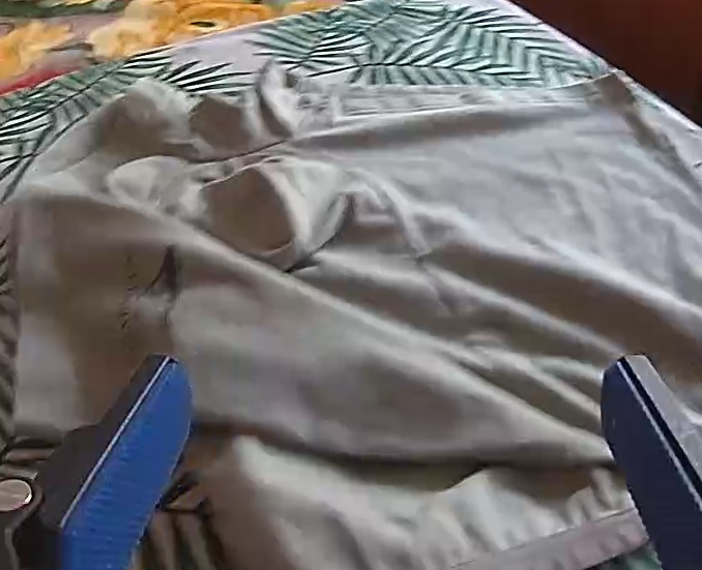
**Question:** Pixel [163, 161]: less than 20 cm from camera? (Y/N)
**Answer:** N

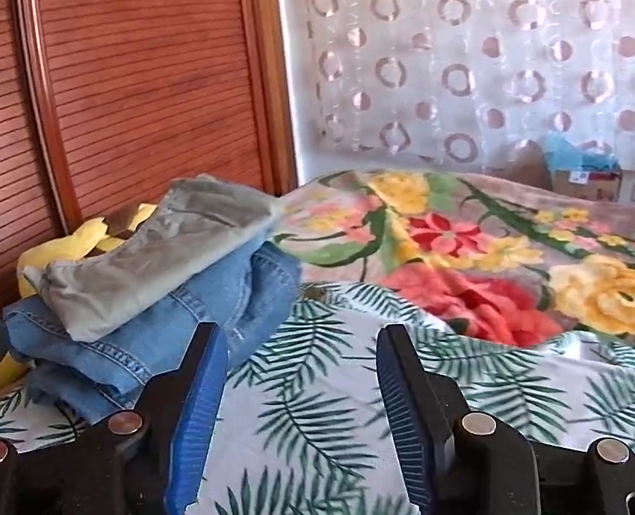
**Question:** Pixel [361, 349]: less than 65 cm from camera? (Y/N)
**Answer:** Y

